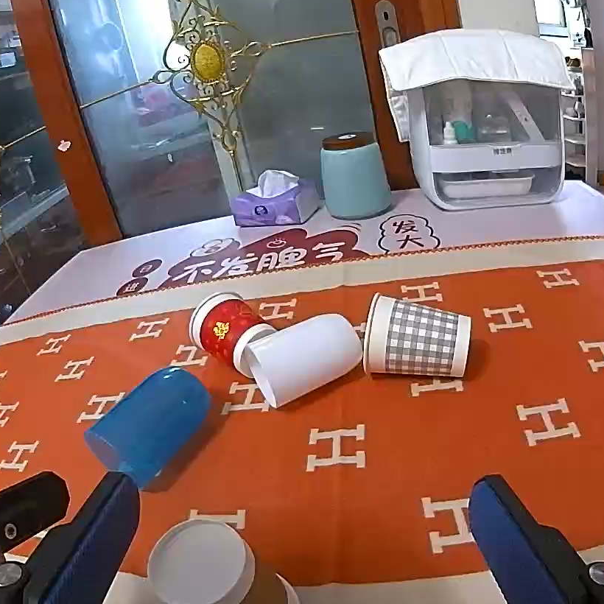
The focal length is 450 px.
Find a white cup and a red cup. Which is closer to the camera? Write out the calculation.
White cup: at (306, 356), depth ≈ 38.9 cm
Red cup: at (225, 322), depth ≈ 43.6 cm
Compare the depths: 38.9 < 43.6
Closer to the camera: white cup
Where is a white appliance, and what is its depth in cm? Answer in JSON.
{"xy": [482, 90], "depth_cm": 58.8}
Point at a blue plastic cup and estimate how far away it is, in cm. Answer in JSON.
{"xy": [159, 415], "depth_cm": 36.1}
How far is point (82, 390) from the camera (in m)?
0.501
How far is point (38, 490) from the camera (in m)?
0.139
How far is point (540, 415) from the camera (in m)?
0.337
